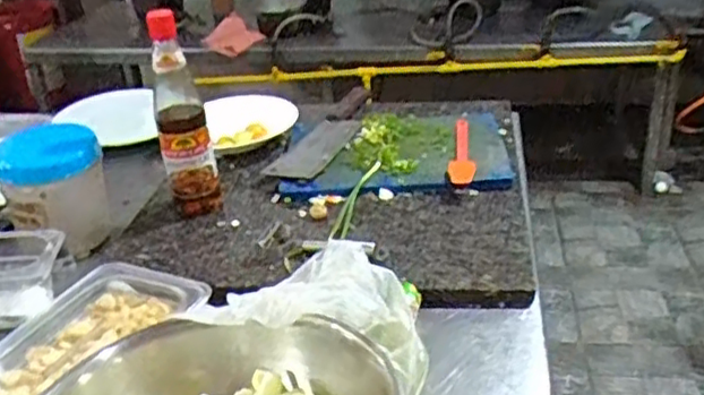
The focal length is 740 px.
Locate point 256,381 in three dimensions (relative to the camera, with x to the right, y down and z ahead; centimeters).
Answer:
(-9.1, 17.6, 71.0)

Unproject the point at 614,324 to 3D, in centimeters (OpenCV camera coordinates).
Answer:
(83.4, 40.3, 236.5)

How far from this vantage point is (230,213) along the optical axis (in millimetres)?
1086

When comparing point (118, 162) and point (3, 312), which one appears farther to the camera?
point (118, 162)

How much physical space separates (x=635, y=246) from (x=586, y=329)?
2.029ft

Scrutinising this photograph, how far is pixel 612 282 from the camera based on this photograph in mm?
2559

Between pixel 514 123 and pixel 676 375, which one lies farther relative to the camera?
pixel 676 375

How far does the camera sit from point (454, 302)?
894 millimetres

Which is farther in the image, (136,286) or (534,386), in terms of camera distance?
(136,286)

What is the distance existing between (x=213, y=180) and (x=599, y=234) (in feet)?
6.785

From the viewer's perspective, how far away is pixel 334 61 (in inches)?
103.35

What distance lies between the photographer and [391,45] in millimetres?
2641

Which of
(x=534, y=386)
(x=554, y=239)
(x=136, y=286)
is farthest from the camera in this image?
(x=554, y=239)

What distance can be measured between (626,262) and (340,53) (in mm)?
1282

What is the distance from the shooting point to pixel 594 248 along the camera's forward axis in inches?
107.81

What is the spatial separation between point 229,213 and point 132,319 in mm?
277

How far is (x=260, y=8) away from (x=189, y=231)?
5.819 feet

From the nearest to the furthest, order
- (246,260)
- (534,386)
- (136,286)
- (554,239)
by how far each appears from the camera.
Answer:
(534,386) → (136,286) → (246,260) → (554,239)

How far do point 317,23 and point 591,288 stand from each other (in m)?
1.305

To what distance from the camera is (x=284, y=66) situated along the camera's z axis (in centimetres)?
274.1

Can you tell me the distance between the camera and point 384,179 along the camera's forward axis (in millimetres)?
1107

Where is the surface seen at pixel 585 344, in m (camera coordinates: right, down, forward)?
(0.707, 0.445, 2.250)

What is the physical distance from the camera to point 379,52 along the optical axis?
8.770ft
